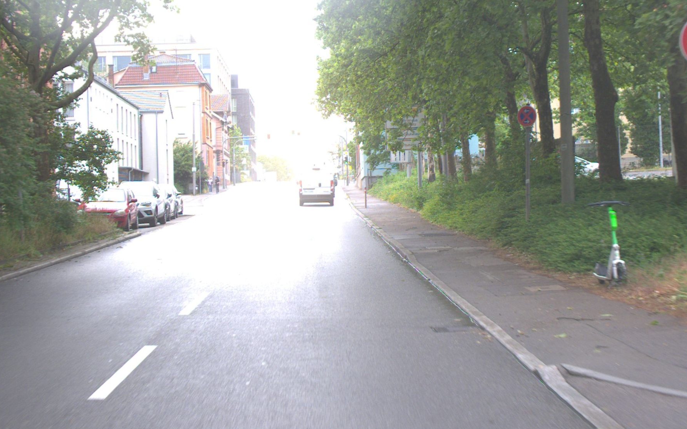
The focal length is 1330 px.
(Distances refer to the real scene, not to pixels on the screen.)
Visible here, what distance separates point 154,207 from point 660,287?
30747 mm

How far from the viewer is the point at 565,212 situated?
81.5ft

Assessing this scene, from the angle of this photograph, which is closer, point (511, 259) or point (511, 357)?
point (511, 357)

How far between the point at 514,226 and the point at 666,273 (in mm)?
12429

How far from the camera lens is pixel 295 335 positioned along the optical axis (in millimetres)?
13363

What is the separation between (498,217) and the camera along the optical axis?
3074cm

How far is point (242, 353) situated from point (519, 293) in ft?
20.8

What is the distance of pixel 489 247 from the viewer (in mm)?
27283

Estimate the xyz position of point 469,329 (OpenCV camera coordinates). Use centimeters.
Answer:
(134, 121, 1411)

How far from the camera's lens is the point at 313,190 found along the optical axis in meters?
76.7

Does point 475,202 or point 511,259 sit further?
point 475,202

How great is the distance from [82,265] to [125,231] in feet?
33.9

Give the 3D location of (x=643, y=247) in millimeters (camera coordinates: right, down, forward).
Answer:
(4407, 478, 19491)

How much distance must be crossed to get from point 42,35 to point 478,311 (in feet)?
66.7

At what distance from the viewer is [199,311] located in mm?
15519

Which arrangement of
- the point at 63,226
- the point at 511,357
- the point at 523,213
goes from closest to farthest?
1. the point at 511,357
2. the point at 63,226
3. the point at 523,213

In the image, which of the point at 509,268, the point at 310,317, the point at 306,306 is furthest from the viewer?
the point at 509,268

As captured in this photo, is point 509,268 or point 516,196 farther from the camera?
point 516,196

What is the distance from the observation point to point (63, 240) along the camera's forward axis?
27.4 metres

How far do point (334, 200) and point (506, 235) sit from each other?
47.8 m

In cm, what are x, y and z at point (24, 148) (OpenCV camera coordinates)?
(-516, -106, 2146)

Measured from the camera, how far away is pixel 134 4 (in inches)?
1498

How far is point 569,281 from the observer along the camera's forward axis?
1914cm
